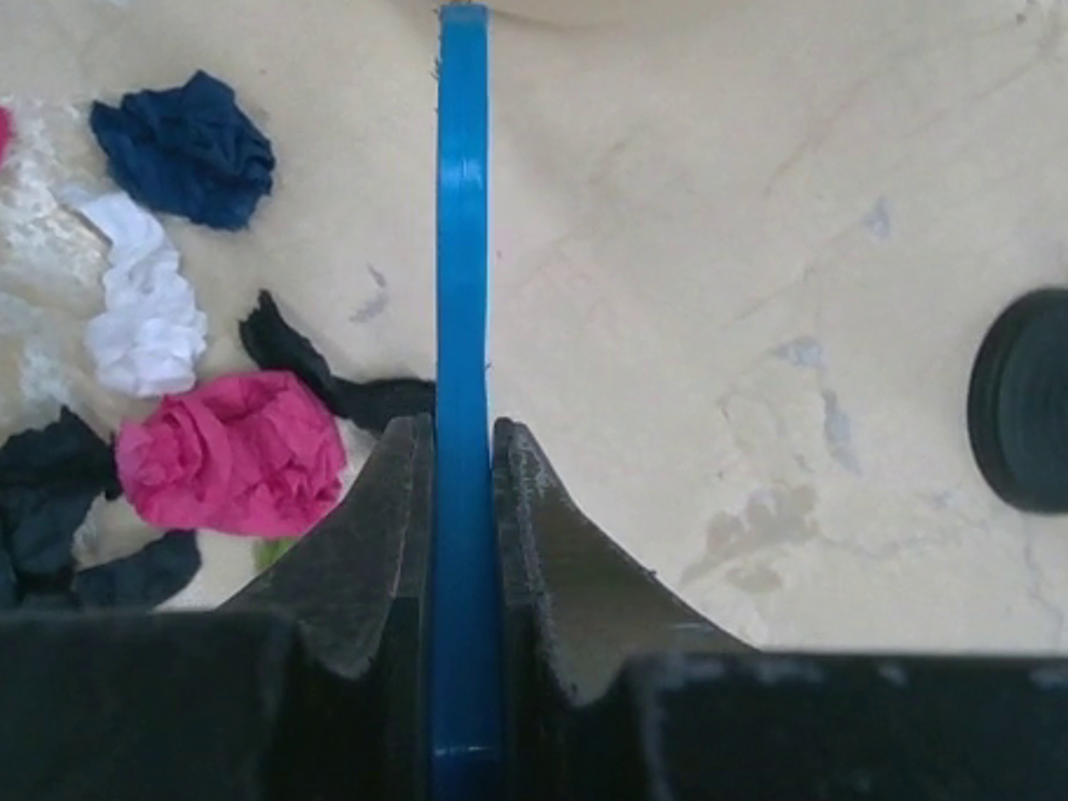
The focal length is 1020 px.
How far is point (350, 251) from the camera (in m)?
0.350
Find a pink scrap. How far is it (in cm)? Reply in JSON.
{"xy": [233, 460], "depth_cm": 31.0}
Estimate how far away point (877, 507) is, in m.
0.450
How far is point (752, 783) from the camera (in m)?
0.031
